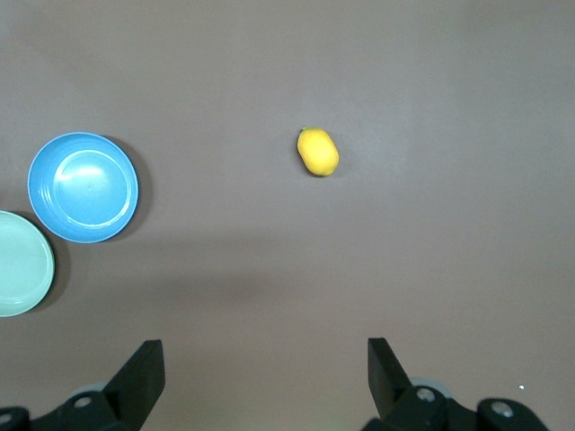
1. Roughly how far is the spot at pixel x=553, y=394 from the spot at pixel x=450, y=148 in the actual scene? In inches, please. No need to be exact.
about 20 inches
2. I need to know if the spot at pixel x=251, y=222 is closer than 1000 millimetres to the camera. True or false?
true
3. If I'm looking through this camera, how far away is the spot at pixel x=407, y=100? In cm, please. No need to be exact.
about 62 centimetres
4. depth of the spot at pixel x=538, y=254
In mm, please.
about 644 millimetres
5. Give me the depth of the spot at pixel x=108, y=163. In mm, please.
about 627 millimetres
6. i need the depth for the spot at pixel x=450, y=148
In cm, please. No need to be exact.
about 63 centimetres
